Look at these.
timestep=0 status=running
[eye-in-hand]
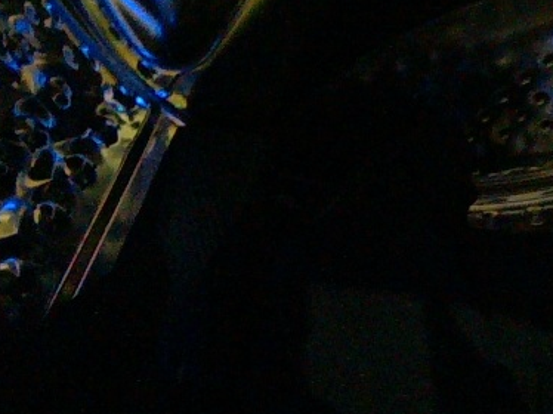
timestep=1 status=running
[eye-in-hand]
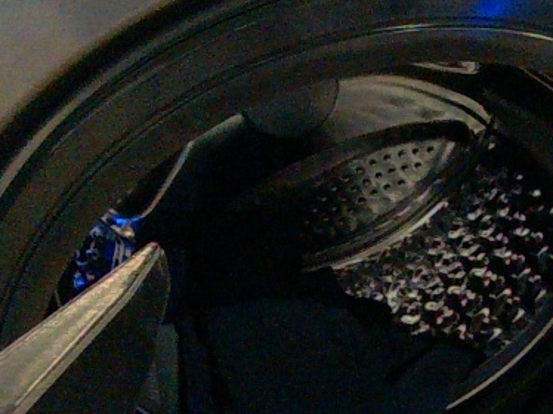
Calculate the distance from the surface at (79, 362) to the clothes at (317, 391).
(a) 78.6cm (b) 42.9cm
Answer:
b
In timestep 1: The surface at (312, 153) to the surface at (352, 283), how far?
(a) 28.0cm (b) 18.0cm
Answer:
b
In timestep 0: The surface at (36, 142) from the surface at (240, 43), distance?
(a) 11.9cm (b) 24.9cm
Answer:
a
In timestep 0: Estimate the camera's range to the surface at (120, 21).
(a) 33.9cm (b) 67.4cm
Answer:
a
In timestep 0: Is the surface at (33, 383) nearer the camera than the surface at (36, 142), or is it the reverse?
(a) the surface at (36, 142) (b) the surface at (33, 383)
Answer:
b
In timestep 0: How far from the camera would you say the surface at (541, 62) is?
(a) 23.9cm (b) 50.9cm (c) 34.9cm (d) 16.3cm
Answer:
c
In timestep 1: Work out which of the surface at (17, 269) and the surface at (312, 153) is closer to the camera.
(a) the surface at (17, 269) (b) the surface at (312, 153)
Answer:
a
